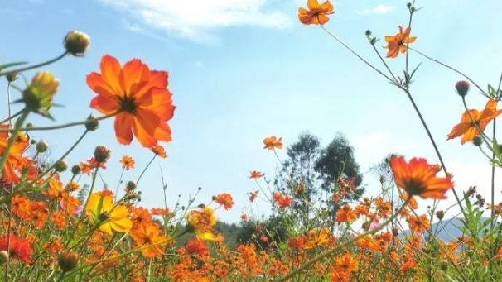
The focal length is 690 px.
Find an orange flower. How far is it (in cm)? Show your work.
Position in the image: (133, 100)
Edges: (101, 58), (169, 141)
Span in the image = sqrt((169 - 101)^2 + (141 - 58)^2) = 107 px
Actual span ≈ 5.6 cm
Distance = focal length * actual span / span in the image = 690 * 5.6 / 107 = 36.1 cm
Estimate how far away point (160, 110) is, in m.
0.365
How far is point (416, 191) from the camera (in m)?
0.361
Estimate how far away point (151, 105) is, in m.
0.363
